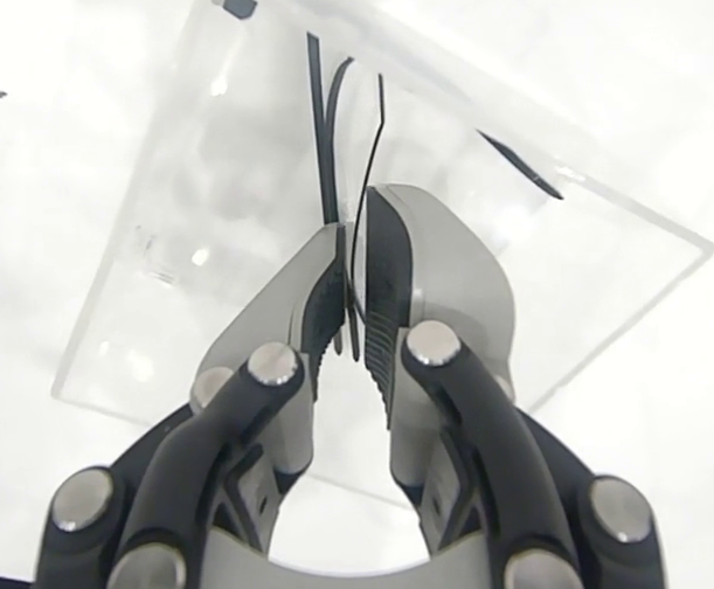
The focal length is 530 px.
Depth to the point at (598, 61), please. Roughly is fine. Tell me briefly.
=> The camera sees the point at (598, 61) at a depth of 11 cm.
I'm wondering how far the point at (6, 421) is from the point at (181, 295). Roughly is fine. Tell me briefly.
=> The distance of the point at (181, 295) from the point at (6, 421) is about 9 cm.
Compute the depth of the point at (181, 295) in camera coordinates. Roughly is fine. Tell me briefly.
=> The camera is separated from the point at (181, 295) by 15 cm.
